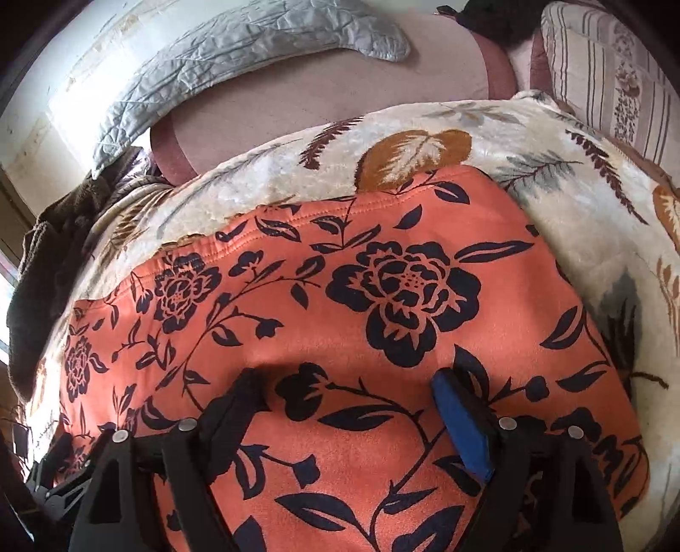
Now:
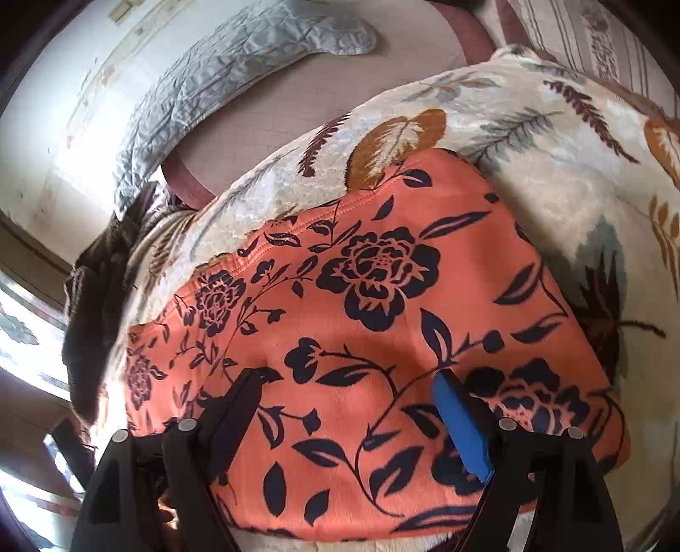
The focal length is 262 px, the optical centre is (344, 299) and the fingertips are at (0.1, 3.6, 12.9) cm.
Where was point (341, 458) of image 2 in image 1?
[348, 521]
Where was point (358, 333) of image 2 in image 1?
[379, 367]
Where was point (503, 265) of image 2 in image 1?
[547, 305]
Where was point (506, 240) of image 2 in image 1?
[549, 278]
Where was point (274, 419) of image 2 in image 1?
[253, 461]
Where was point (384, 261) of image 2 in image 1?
[415, 282]
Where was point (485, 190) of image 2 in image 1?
[525, 221]
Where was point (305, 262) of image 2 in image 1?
[307, 262]
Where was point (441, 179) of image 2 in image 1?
[478, 199]
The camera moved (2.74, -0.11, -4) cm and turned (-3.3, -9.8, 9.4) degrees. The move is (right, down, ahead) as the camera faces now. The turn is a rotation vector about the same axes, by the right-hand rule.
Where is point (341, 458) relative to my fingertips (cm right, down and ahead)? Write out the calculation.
Same point in image 1: (348, 521)
Lens distortion: too large to triangulate
Depth by eye ≈ 11.2 cm
Right of the camera ≈ -0.2 cm
Down from the camera ≈ 7.9 cm
Offset = (right, down, depth) − fingertips = (-0.2, 7.9, 11.2) − (0.1, 3.6, 12.9) = (-0.3, 4.3, -1.7) cm
Between the fingers? no
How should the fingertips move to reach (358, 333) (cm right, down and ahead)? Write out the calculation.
Same point in image 1: (379, 367)
Lens distortion: small
Without the rotation = (379, 367) rotated by (3.3, 9.8, -9.4) degrees = (435, 343)
Disparity in x = 435 − 358 = 77 px
Pixels from centre = 435 − 344 = 91 px
Depth = (focal length × move right − pixels from centre × move ahead) / disparity = (262 × 2.74 − 91 × (-4)) / 77 = (717.88 − (-364)) / 77 = 1081.88 / 77 = 14.1 cm
Right of the camera = (x − centre x) × depth / focal length = (358 − 344) × 14.1 / 262 = 0.8 cm
Down from the camera = (y − centre y) × depth / focal length = (333 − 299) × 14.1 / 262 = 1.8 cm
Offset = (right, down, depth) − fingertips = (0.8, 1.8, 14.1) − (0.1, 3.6, 12.9) = (0.7, -1.8, 1.2) cm
Between the fingers? maybe
